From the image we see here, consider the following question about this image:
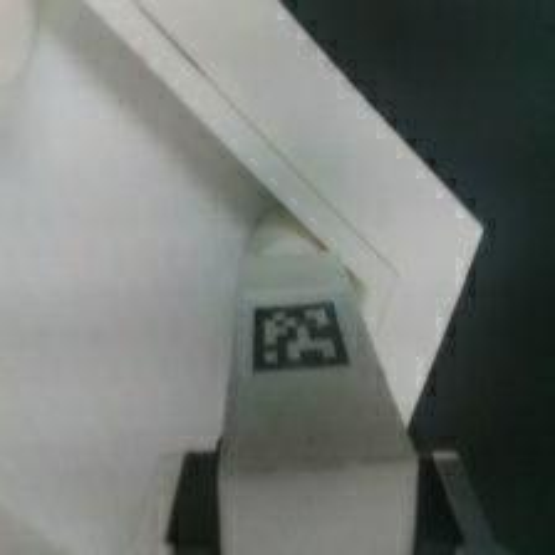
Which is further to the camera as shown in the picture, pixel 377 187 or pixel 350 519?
pixel 377 187

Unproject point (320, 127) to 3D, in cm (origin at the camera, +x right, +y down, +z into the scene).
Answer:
(1.2, -2.4, 11.6)

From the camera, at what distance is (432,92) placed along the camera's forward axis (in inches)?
5.67

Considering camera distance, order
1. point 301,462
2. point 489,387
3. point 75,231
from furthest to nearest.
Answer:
point 489,387 > point 75,231 > point 301,462

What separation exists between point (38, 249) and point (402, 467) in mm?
139

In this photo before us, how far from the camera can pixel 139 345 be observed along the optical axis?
15.3 centimetres

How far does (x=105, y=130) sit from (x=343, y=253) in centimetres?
8.7

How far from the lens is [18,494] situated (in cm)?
16.1

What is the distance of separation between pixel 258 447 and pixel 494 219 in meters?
0.127

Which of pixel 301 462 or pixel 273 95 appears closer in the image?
pixel 301 462

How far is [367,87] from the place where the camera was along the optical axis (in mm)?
143

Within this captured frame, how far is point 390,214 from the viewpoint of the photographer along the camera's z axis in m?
0.122

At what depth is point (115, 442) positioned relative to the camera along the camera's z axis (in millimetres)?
159

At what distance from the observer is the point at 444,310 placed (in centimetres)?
12.8

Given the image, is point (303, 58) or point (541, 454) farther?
point (541, 454)

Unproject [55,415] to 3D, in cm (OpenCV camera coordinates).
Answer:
(-9.0, 3.2, 15.6)

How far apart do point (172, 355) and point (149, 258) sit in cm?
2.3

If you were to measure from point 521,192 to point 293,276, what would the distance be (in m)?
0.103

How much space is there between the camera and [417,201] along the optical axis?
0.400 feet

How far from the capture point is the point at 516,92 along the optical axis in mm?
146

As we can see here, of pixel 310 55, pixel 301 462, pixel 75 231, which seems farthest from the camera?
pixel 75 231

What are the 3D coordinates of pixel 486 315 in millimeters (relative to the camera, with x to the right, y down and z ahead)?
(84, 10, 160)
